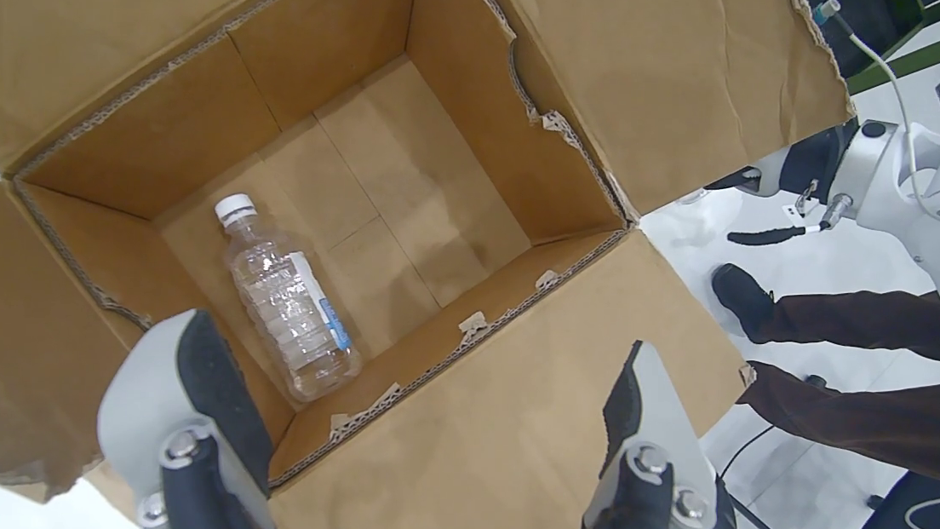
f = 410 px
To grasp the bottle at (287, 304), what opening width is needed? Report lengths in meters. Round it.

The bottle at (287, 304) is approximately 0.06 meters in width.

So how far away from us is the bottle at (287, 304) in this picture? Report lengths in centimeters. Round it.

The estimated depth of the bottle at (287, 304) from the camera is 34 centimeters.

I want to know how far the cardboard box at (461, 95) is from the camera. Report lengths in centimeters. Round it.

The estimated depth of the cardboard box at (461, 95) from the camera is 34 centimeters.

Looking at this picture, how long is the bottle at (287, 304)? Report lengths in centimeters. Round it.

Lengthwise, the bottle at (287, 304) comes in at around 18 centimeters.

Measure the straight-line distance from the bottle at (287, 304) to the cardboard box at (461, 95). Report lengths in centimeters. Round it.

The actual distance between the bottle at (287, 304) and the cardboard box at (461, 95) is close to 23 centimeters.

